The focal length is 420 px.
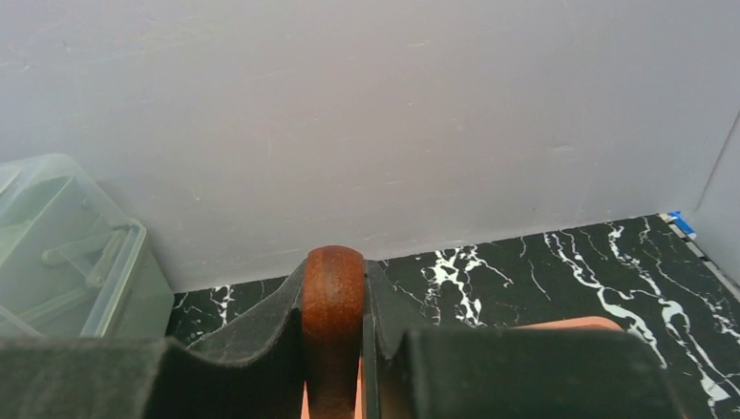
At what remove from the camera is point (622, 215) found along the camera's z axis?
1.562 feet

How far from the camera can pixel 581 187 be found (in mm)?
450

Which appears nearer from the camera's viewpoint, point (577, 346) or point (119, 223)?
point (577, 346)

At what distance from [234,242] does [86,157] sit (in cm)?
16.5

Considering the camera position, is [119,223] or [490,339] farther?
[119,223]

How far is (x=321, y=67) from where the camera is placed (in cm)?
35.4

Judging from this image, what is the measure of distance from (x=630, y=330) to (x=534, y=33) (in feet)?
0.91

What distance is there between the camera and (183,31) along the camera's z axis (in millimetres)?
327

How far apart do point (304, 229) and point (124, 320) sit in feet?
0.63

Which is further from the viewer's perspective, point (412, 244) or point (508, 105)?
point (412, 244)

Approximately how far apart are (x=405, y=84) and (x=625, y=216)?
0.31m

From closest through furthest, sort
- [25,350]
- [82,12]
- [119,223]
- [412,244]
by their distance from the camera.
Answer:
[25,350] → [82,12] → [119,223] → [412,244]

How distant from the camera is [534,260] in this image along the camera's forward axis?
45.1cm

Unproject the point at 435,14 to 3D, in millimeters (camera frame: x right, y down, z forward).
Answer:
(52, -155, 334)

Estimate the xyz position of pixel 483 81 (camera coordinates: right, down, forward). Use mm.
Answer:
(100, -113, 371)

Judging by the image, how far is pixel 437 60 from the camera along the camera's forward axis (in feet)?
1.17

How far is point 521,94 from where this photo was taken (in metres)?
0.38

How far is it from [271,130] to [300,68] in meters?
0.07

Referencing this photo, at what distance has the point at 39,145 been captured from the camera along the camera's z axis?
1.230 feet

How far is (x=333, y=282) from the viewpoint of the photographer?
0.312ft

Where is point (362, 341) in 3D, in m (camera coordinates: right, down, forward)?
(-0.002, 0.030, 0.092)

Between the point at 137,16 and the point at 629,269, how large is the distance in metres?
0.51

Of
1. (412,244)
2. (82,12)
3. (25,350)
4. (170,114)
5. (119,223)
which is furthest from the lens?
(412,244)
